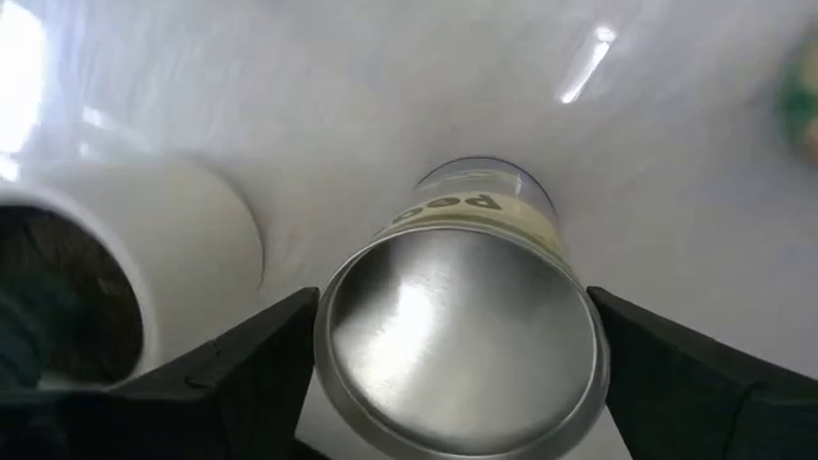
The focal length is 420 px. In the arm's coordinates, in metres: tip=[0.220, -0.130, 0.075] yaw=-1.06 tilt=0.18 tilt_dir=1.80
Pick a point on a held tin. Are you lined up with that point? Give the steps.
Held tin: at (463, 339)
Going straight down, the gripper lands at: (451, 306)
Offset right in the picture: about 0.004 m
Offset up in the picture: about -0.002 m
Picture right, in the arm's axes = (cos(yaw), sin(yaw)) = (cos(-1.06), sin(-1.06)) = (0.489, -0.872)
Picture up, in the arm's axes = (-sin(yaw), cos(yaw)) = (0.872, 0.489)
Move = offset right * picture right + offset up * picture up = 0.004 * (0.489, -0.872) + (-0.002) * (0.872, 0.489) = (0.000, -0.004) m
New position = tip + move = (0.220, -0.130) + (0.000, -0.004) = (0.220, -0.134) m
Distance to move = sqrt(0.000^2 + (-0.004)^2) = 0.004 m
Lined up (within 0.02 m)? 0.004 < 0.02, so yes
